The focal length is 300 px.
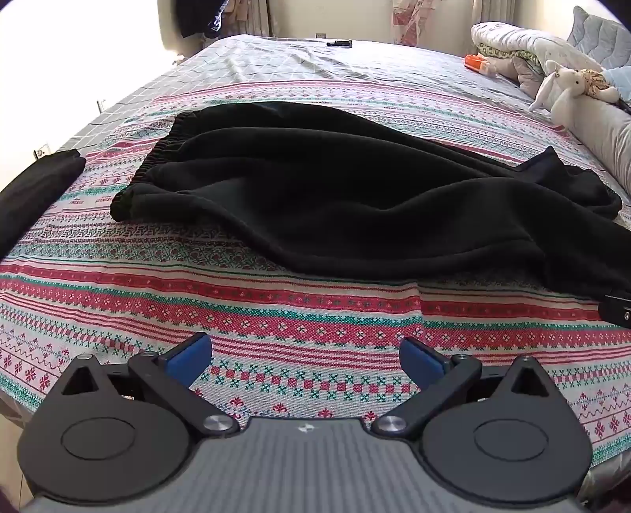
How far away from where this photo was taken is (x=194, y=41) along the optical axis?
178.2 centimetres

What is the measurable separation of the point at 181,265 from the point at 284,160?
0.509 ft

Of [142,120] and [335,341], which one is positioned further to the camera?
[142,120]

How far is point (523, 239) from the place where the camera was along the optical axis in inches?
8.06

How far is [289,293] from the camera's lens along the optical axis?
24.0cm

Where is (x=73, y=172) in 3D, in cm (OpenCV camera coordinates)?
(-42.4, -17.7, 39.0)

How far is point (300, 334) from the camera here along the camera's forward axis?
216 millimetres

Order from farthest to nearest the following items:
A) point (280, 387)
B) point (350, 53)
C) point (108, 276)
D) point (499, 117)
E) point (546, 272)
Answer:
point (350, 53) → point (499, 117) → point (108, 276) → point (546, 272) → point (280, 387)

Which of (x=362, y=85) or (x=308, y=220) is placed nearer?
(x=308, y=220)

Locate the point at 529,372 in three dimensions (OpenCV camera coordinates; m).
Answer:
(0.074, 0.034, 0.073)

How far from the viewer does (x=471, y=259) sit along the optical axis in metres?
0.22

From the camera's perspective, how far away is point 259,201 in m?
0.29

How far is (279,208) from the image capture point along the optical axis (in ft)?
0.95

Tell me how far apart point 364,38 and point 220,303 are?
8.591ft

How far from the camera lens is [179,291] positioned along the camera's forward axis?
0.24 metres

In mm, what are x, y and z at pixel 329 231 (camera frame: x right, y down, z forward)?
(20, -36, 270)

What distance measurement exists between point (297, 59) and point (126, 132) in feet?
2.07

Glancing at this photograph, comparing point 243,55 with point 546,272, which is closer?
point 546,272

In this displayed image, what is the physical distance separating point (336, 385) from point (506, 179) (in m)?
0.26

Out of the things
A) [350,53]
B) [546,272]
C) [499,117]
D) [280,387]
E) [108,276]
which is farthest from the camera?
[350,53]

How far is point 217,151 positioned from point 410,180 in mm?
225

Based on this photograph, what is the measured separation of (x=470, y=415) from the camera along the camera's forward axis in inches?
2.26

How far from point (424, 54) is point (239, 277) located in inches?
56.12
